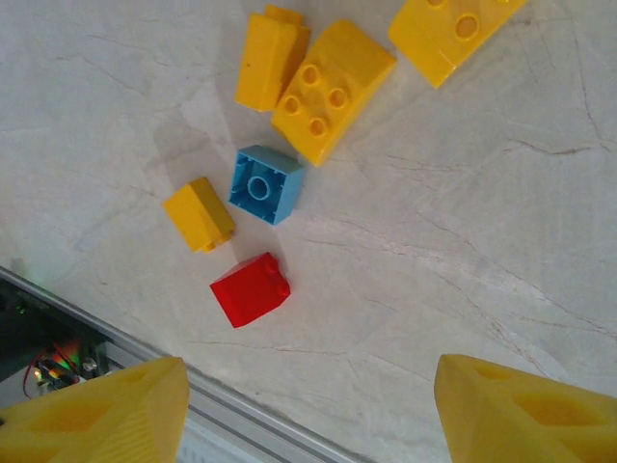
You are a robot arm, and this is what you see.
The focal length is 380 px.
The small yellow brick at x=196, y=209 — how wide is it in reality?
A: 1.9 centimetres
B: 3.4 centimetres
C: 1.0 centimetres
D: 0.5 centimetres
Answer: B
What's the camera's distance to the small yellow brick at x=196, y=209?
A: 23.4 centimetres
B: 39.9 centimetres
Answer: A
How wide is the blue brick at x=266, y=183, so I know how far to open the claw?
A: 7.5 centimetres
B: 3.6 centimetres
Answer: B
